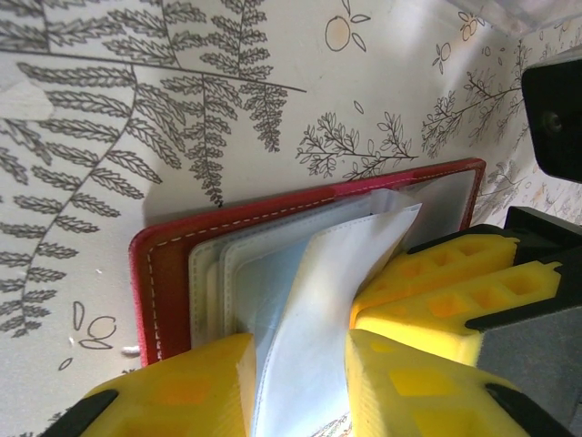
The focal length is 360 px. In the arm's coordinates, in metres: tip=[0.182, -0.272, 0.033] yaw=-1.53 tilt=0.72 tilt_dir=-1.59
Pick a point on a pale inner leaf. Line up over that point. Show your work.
Pale inner leaf: at (336, 274)
Spot straight below the gripper: (272, 323)
Gap right in the image ≈ 0.026 m
Gap up in the image ≈ 0.005 m
Image right, in the arm's axes = (cos(yaw), sin(yaw)) = (cos(-1.53), sin(-1.53)) = (0.041, -0.999)
Image up, in the arm's axes = (-sin(yaw), cos(yaw)) = (0.999, 0.041)
Move = gap right × image right + gap up × image up = 0.026 × (0.041, -0.999) + 0.005 × (0.999, 0.041) = (0.006, -0.026) m
Goal = tip + move = (0.182, -0.272) + (0.006, -0.026) = (0.188, -0.298) m
Length of the move = √(0.006² + (-0.026)²) = 0.027 m
Lined up before the move (within 0.02 m)? 0.027 ≥ 0.02, so no
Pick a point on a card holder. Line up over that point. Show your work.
Card holder: at (165, 264)
Spot straight below the gripper: (272, 323)
Gap right in the image ≈ -0.024 m
Gap up in the image ≈ 0.030 m
Image right, in the arm's axes = (cos(yaw), sin(yaw)) = (cos(-1.53), sin(-1.53)) = (0.041, -0.999)
Image up, in the arm's axes = (-sin(yaw), cos(yaw)) = (0.999, 0.041)
Move = gap right × image right + gap up × image up = -0.024 × (0.041, -0.999) + 0.030 × (0.999, 0.041) = (0.029, 0.025) m
Goal = tip + move = (0.182, -0.272) + (0.029, 0.025) = (0.211, -0.247) m
Length of the move = √(0.029² + 0.025²) = 0.038 m
Lined up before the move (within 0.02 m)? 0.038 ≥ 0.02, so no
